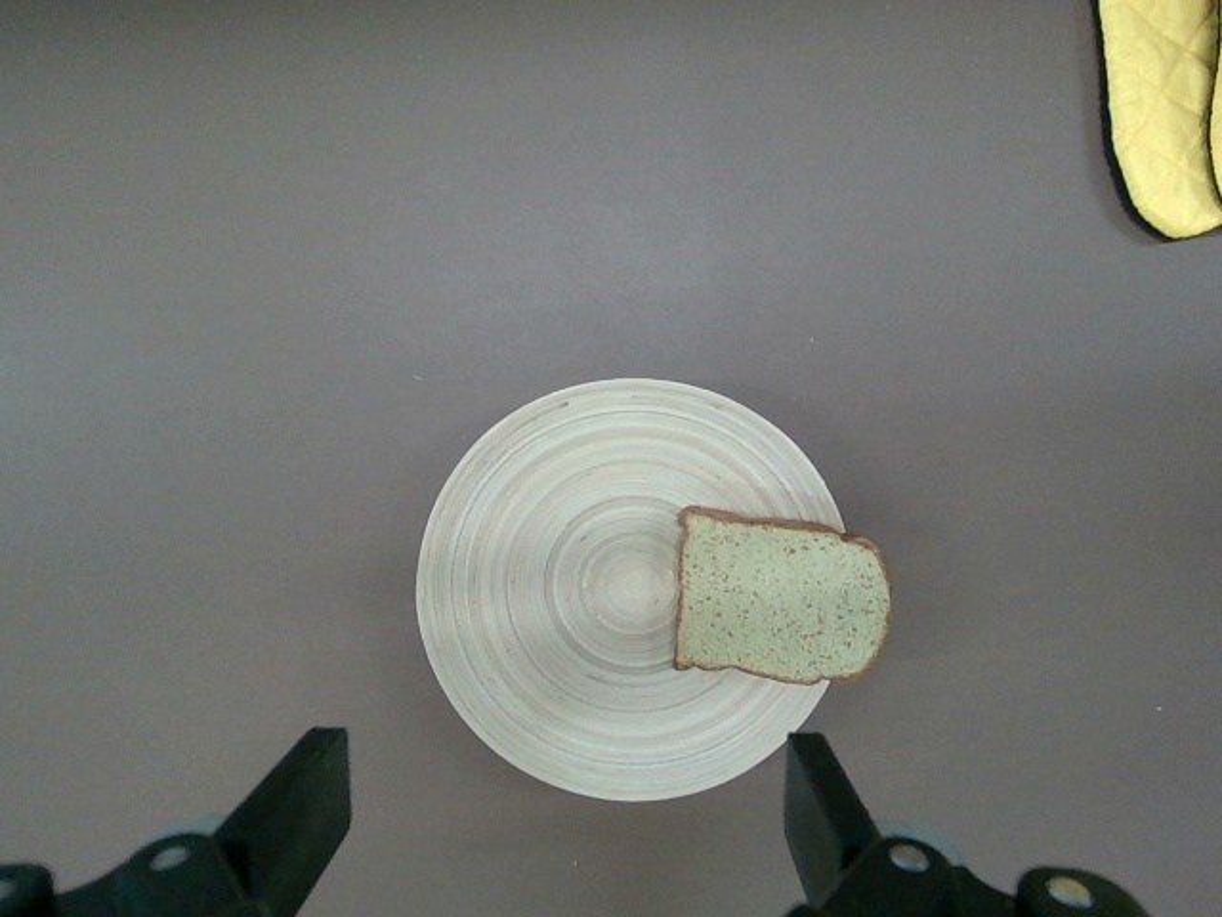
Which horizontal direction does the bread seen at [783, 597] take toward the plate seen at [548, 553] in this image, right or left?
left
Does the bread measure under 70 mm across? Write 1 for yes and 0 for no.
0
